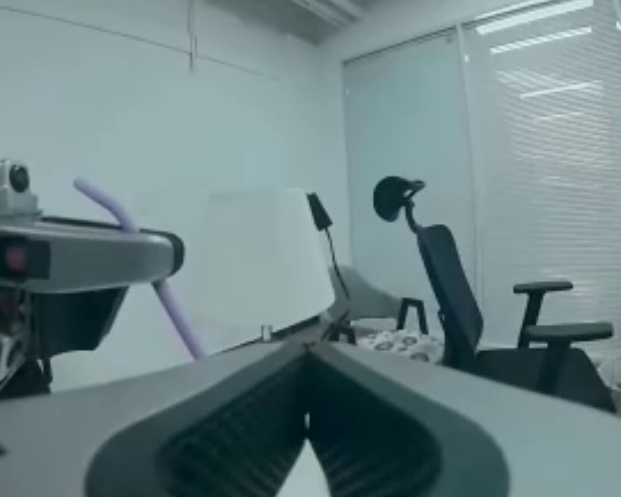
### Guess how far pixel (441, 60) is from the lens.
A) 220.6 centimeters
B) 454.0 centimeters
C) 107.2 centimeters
A)

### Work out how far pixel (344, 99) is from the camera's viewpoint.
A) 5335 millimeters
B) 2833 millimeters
B)

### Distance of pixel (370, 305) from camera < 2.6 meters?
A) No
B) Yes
B)

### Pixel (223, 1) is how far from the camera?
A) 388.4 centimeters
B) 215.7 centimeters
B)

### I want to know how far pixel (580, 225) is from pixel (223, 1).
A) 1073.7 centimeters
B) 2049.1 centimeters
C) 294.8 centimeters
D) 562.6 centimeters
C)

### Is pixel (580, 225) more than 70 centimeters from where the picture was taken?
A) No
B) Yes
B)

